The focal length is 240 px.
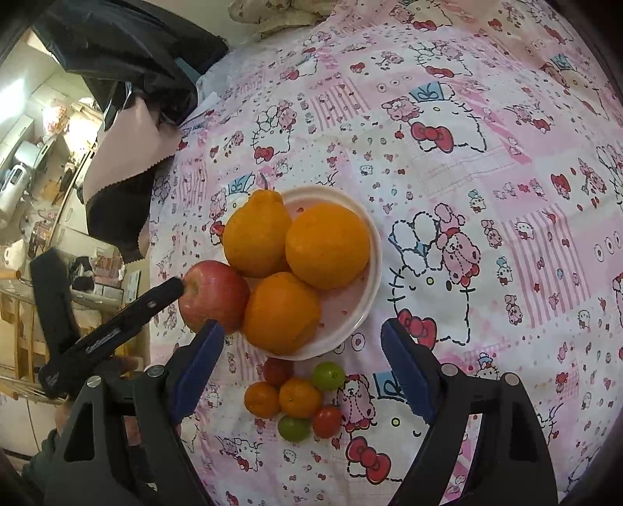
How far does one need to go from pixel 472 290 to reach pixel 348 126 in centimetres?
26.5

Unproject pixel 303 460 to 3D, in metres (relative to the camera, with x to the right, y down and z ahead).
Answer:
(0.002, 0.228, 0.200)

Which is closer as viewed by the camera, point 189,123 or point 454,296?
point 454,296

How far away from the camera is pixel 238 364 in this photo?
0.28 metres

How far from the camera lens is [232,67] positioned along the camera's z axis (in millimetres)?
717

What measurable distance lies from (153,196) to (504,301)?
66.0 cm

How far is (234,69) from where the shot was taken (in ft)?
2.26

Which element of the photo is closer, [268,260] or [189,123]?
[268,260]

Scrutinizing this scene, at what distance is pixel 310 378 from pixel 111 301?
1.64 metres

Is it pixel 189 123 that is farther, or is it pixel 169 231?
pixel 189 123

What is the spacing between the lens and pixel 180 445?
4.3 centimetres

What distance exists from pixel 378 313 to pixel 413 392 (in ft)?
0.50

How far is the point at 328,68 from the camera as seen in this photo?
354 millimetres

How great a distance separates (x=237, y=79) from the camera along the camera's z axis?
0.61 m

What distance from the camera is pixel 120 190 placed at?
40.1cm

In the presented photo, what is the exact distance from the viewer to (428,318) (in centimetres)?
19.6

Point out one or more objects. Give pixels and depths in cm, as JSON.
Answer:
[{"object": "oranges", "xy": [327, 245], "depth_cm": 20.0}, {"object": "white plate", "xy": [372, 273], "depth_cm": 21.8}]

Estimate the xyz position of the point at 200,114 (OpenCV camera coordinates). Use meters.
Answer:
(-0.310, -0.443, 0.592)
